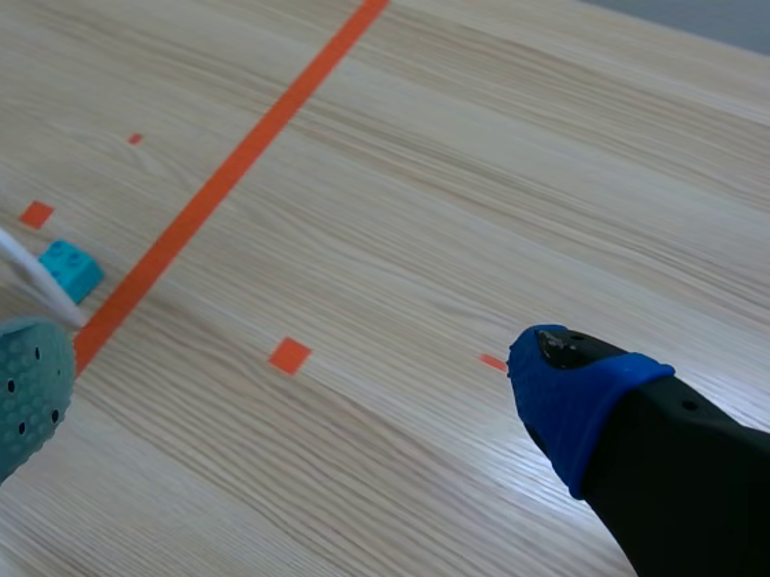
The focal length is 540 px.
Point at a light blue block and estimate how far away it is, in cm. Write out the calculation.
Location: (71, 266)
Opposite edges: (48, 245), (91, 288)
Span in pixels = √((91 - 48)² + (288 - 245)²) = 61 px
Physical span ≈ 3.9 cm
Distance = focal length · physical span / span in pixels = 540 · 3.9 / 61 = 34.5 cm
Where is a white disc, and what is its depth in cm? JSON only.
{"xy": [22, 267], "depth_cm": 34.2}
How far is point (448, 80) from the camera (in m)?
0.412
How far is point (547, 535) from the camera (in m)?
0.276
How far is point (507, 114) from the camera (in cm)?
39.4
